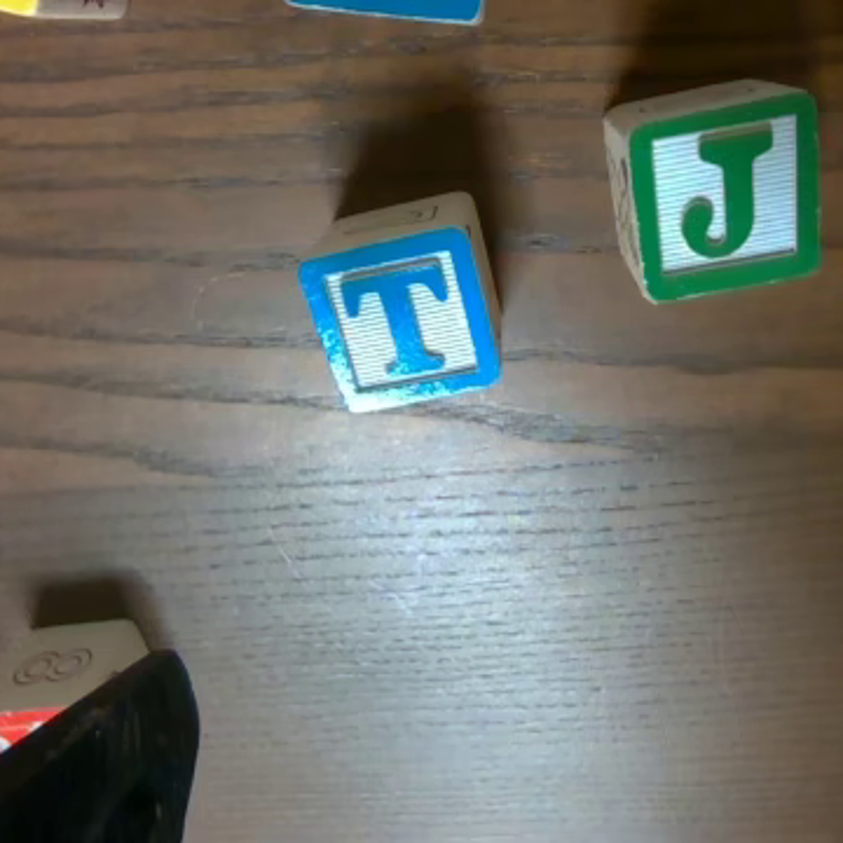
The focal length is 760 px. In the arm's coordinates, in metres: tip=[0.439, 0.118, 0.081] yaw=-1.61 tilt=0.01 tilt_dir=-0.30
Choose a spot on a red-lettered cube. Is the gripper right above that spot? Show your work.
Red-lettered cube: at (73, 656)
Spot straight below the gripper: (502, 412)
Offset right in the image ≈ -0.111 m
Offset up in the image ≈ -0.064 m
Image right, in the arm's axes = (cos(yaw), sin(yaw)) = (cos(-1.61), sin(-1.61)) = (-0.039, -0.999)
Image up, in the arm's axes = (-sin(yaw), cos(yaw)) = (0.999, -0.039)
Move = offset right * image right + offset up * image up = -0.111 * (-0.039, -0.999) + (-0.064) * (0.999, -0.039) = (-0.060, 0.113) m
New position = tip + move = (0.439, 0.118) + (-0.060, 0.113) = (0.379, 0.231) m
Length of the move = sqrt((-0.060)^2 + 0.113^2) = 0.128 m
Lined up (within 0.02 m)? 0.128 >= 0.02, so no
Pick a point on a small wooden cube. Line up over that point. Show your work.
Small wooden cube: at (396, 272)
Spot straight below the gripper: (502, 412)
Offset right in the image ≈ -0.018 m
Offset up in the image ≈ 0.040 m
Image right, in the arm's axes = (cos(yaw), sin(yaw)) = (cos(-1.61), sin(-1.61)) = (-0.039, -0.999)
Image up, in the arm's axes = (-sin(yaw), cos(yaw)) = (0.999, -0.039)
Move = offset right * image right + offset up * image up = -0.018 * (-0.039, -0.999) + 0.040 * (0.999, -0.039) = (0.041, 0.016) m
New position = tip + move = (0.439, 0.118) + (0.041, 0.016) = (0.480, 0.134) m
Length of the move = sqrt(0.041^2 + 0.016^2) = 0.044 m
Already lined up (within 0.02 m)? 0.044 >= 0.02, so no
